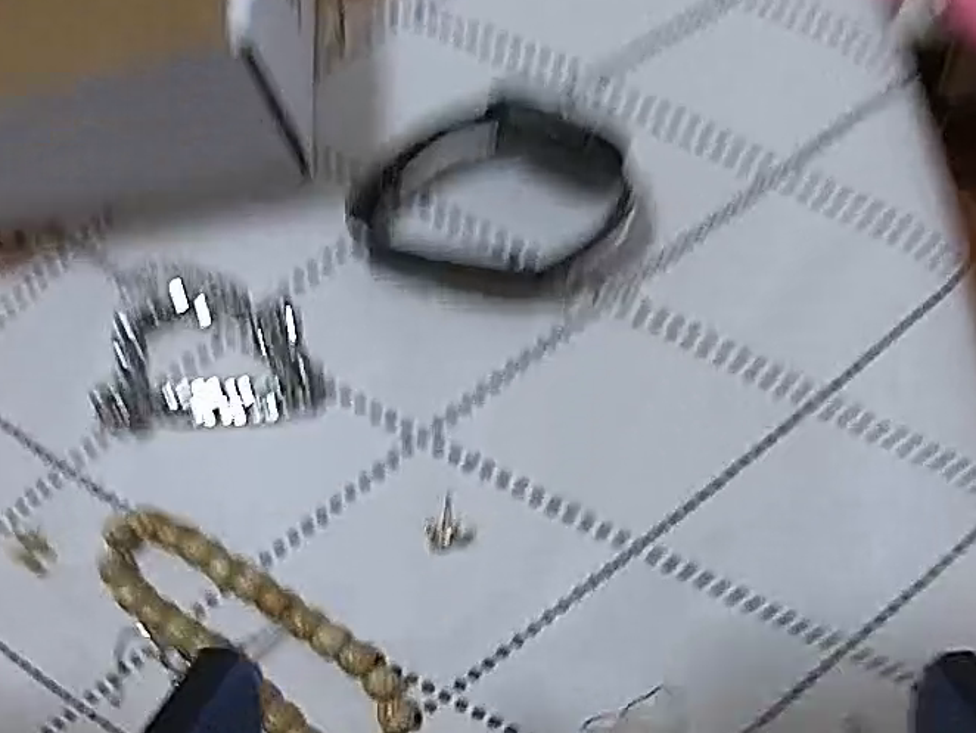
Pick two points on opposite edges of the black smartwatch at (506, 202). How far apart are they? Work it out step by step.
True size ~ 7.0 cm
Edge pixels: (384, 266), (622, 142)
Apparent size = sqrt((622 - 384)**2 + (266 - 142)**2) = 268 px
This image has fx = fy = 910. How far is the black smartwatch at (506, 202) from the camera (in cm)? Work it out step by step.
Depth = focal length * true size / apparent size = 910 * 7.0 / 268 = 23.8 cm
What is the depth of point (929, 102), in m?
0.734
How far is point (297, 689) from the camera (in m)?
0.220
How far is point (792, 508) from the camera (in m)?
0.235
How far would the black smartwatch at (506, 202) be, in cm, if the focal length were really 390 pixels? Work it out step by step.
Depth = focal length * true size / apparent size = 390 * 7.0 / 268 = 10.2 cm
